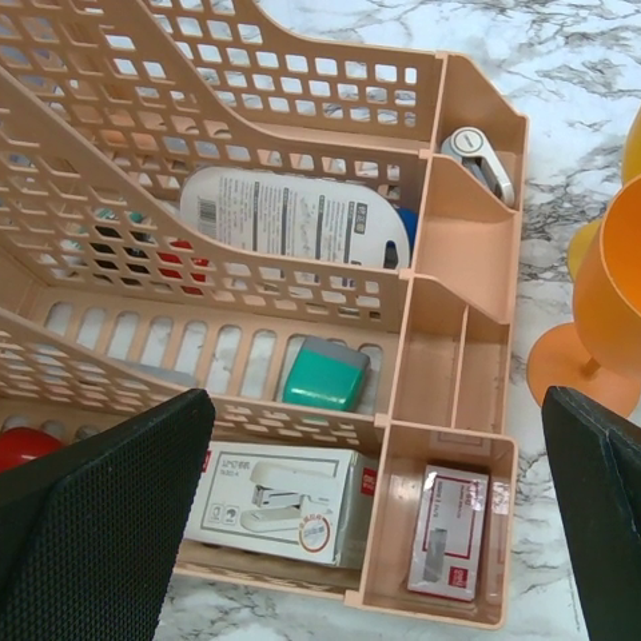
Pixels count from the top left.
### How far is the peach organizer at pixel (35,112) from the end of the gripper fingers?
Approximately 7.4 in.

